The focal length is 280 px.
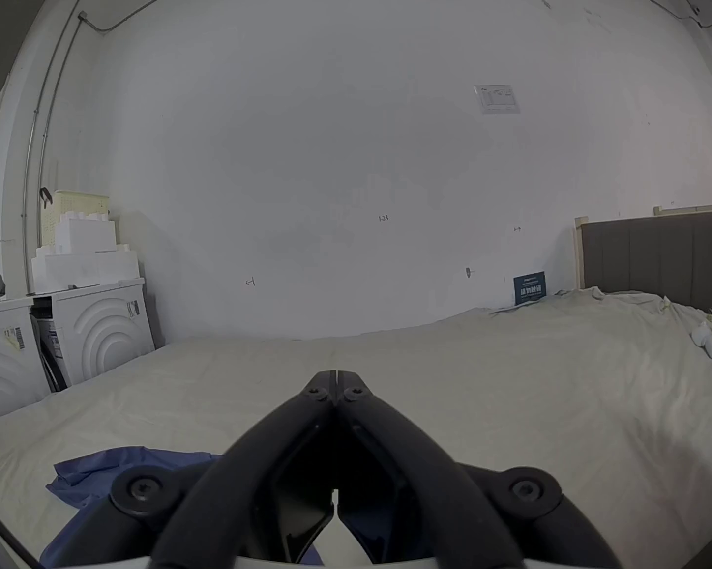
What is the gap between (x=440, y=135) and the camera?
1088mm

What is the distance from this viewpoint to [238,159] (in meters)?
1.158

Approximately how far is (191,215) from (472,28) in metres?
1.819

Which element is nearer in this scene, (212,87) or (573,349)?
(573,349)

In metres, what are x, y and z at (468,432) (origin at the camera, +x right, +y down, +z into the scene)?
(0.202, 0.268, 0.436)

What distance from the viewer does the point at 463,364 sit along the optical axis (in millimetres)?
694

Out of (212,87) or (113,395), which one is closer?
(113,395)

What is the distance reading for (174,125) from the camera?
1151mm

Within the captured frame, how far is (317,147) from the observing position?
112.9cm

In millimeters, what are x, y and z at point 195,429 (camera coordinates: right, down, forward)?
(-339, 329, 494)

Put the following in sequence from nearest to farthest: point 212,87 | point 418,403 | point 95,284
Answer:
1. point 418,403
2. point 95,284
3. point 212,87

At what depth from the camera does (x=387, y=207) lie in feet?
3.771

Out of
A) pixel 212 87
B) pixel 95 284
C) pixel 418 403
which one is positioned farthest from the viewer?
pixel 212 87

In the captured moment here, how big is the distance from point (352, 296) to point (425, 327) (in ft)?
1.111

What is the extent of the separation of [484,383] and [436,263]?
0.672m

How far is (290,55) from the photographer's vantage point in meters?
1.065

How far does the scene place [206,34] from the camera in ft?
3.454

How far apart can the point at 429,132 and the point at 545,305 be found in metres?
0.896

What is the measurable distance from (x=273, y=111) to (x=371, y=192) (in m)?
0.630

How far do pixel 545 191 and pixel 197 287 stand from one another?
1.775 m

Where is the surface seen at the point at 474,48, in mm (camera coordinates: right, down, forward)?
(645, -1178, 996)

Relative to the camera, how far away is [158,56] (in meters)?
1.082
